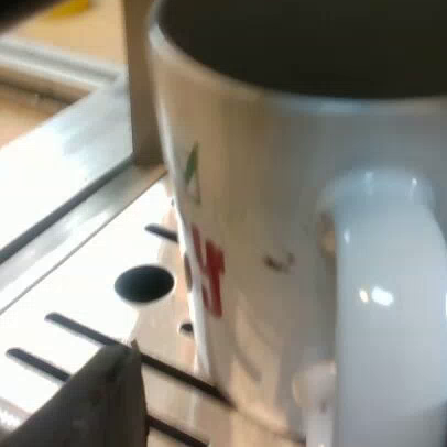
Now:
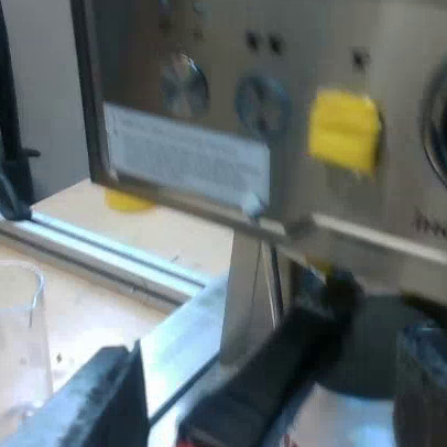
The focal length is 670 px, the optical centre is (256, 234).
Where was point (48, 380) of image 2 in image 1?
out of view
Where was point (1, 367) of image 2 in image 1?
out of view
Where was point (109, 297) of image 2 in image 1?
[9, 113]
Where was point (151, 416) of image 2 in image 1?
[11, 245]
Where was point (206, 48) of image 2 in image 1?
out of view
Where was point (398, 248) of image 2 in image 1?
out of view
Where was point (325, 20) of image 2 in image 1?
out of view
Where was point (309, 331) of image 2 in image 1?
out of view
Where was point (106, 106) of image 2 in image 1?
out of view
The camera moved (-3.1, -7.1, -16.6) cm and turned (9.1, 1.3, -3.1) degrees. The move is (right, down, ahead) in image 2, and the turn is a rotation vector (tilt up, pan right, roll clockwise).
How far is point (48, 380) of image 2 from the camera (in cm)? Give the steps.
Match in image 1: out of view, so can't triangulate
Depth: about 44.1 cm
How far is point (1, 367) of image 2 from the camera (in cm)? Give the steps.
Match in image 1: out of view, so can't triangulate
Depth: about 40.1 cm
